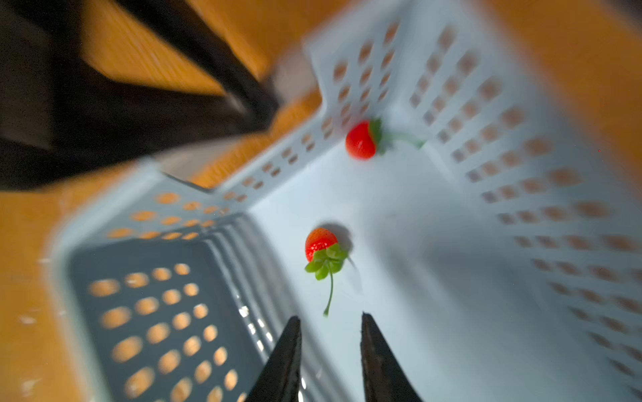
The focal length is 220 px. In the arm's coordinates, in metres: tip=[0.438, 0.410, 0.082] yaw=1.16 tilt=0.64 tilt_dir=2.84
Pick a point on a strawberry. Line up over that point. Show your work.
Strawberry: pixel (326, 256)
Where the gripper would land: (330, 292)
Gap right in the image: about -0.002 m
Gap up in the image: about 0.024 m
Image right, in the arm's axes = (cos(yaw), sin(yaw)) = (cos(1.16), sin(1.16)) = (0.399, 0.917)
Image up, in the arm's axes = (-sin(yaw), cos(yaw)) = (-0.917, 0.399)
Move = gap right * image right + gap up * image up = -0.002 * (0.399, 0.917) + 0.024 * (-0.917, 0.399) = (-0.023, 0.008) m
New position = tip + move = (0.438, 0.410) + (-0.023, 0.008) = (0.415, 0.418) m
Distance to move = sqrt((-0.023)^2 + 0.008^2) = 0.024 m
Lined up to begin with (within 0.02 m)? 0.024 >= 0.02, so no
